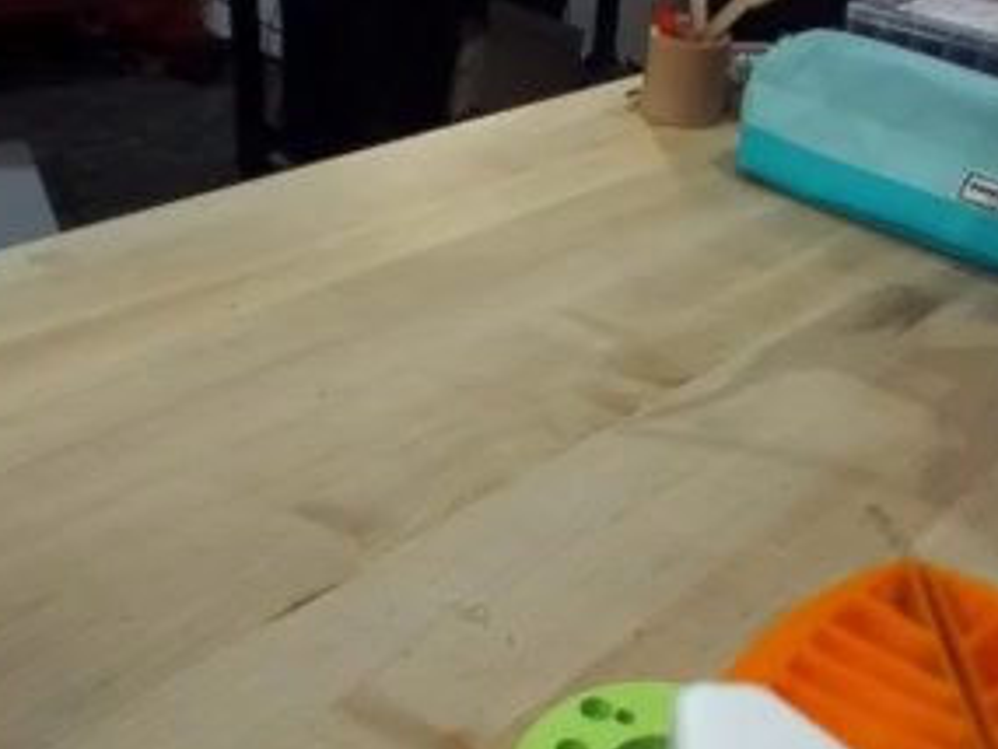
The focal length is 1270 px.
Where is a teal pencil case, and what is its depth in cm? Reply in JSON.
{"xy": [908, 141], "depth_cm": 71.6}
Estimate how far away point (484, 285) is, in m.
0.622
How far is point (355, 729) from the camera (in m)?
0.380
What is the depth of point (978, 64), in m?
0.804
